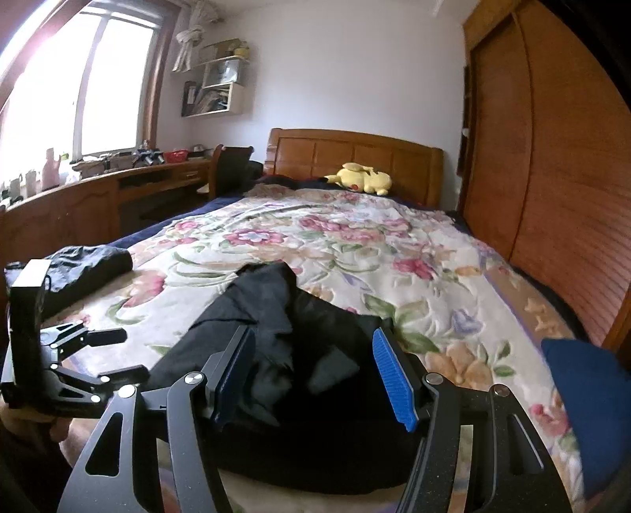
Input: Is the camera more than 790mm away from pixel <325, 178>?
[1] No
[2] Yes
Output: 2
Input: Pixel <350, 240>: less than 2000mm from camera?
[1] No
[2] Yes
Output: 2
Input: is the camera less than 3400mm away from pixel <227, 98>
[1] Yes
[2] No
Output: 1
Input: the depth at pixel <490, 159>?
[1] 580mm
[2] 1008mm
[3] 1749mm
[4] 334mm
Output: 2
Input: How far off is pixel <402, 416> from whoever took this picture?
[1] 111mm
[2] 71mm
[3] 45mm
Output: 2
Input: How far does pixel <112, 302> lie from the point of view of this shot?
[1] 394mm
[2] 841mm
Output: 1
